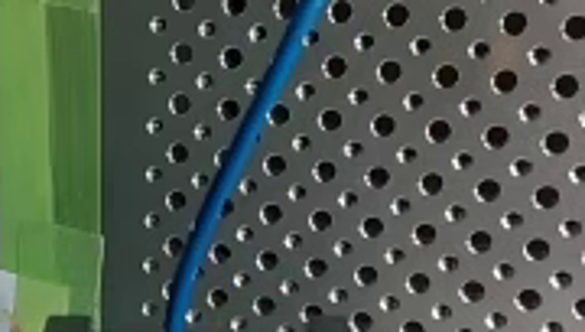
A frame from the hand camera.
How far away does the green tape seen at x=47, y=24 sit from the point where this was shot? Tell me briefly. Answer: From the viewpoint of this photo, the green tape seen at x=47, y=24 is 15.4 in away.
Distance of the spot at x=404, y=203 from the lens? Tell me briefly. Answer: Looking through the camera, the spot at x=404, y=203 is about 15.1 in away.
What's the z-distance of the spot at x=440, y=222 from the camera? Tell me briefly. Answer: Looking through the camera, the spot at x=440, y=222 is about 14.9 in away.
